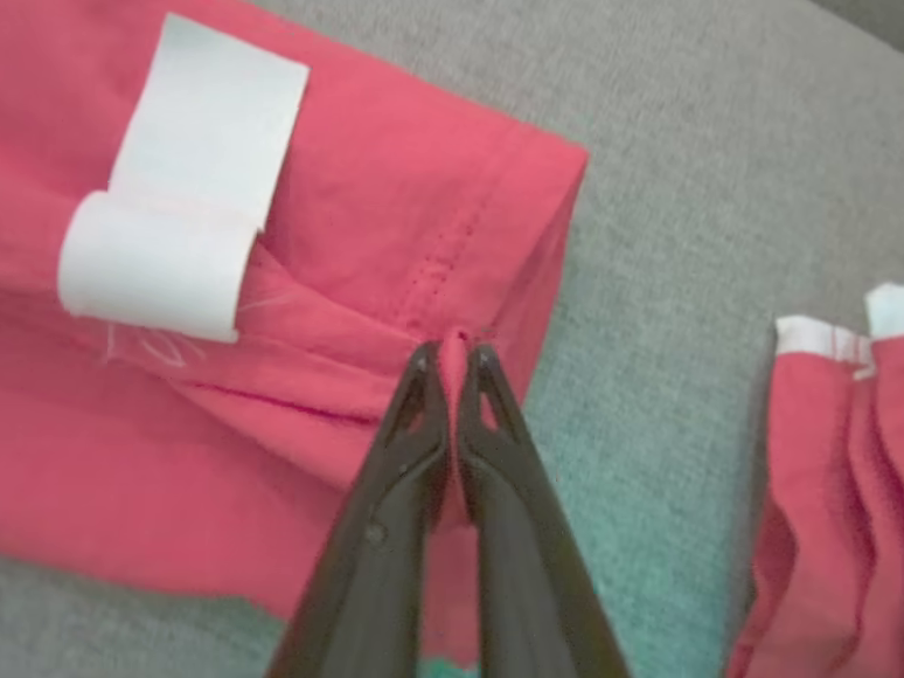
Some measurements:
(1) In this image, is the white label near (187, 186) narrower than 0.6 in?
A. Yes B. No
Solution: B
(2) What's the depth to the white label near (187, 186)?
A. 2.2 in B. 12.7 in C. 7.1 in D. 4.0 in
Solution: D
